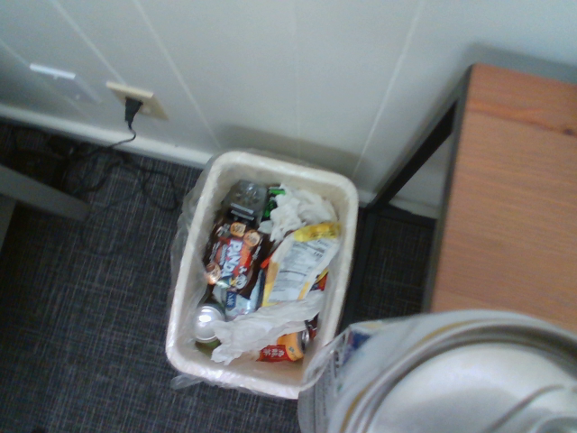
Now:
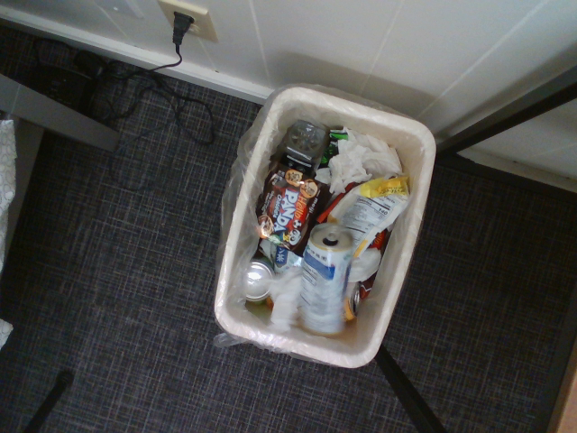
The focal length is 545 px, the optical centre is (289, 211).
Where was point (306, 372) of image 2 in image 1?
[273, 420]
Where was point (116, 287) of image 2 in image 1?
[87, 347]
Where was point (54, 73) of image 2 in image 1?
[30, 153]
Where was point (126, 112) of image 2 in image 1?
[96, 185]
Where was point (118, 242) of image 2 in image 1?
[89, 303]
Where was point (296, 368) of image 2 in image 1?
[263, 417]
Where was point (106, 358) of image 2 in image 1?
[78, 415]
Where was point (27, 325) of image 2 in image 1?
[2, 386]
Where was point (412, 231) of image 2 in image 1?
[340, 269]
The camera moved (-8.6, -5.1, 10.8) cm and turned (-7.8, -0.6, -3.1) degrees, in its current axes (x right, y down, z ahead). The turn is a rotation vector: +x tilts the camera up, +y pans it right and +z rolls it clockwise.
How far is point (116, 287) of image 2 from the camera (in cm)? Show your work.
Same point in image 1: (87, 347)
Lens distortion: small
With the camera's turn undone = (87, 347) rotated by (7.8, 0.6, 3.1) degrees = (93, 259)
Shift in y = 259 - 287 = -28 px
Pixels from centre = 259 - 211 = 48 px
Depth = (focal length * move down - pixels from centre * move ahead) / shift = (545 * (-5.1) - 48 * 10.8) / (-28) = (-2779.5 - 518.4) / (-28) = -3297.9 / (-28) = 117.8 cm
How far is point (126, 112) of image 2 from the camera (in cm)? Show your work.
Same point in image 1: (96, 185)
Lens distortion: small
With the camera's turn undone = (96, 185) rotated by (7.8, 0.6, 3.1) degrees = (103, 99)
Shift in x = 103 - 126 = -23 px
Pixels from centre = 103 - 289 = -186 px
Depth = (focal length * move right - pixels from centre * move ahead) / shift = (545 * (-8.6) - (-186) * 10.8) / (-23) = (-4687 - (-2008.8)) / (-23) = -2678.2 / (-23) = 116.4 cm
